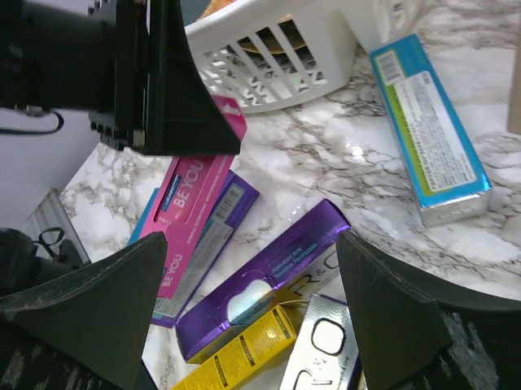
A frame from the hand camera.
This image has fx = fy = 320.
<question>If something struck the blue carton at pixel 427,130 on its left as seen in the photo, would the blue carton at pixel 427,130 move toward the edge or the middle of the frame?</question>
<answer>the edge</answer>
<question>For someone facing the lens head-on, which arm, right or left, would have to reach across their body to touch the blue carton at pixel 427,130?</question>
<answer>right</answer>
